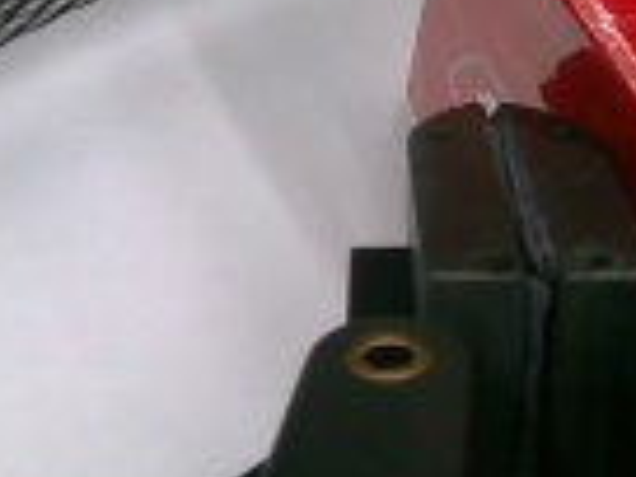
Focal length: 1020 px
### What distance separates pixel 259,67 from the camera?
14.5 cm.

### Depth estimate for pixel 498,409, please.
7.9 cm.

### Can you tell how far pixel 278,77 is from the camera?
14.4 cm.

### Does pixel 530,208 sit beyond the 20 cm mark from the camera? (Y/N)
N.

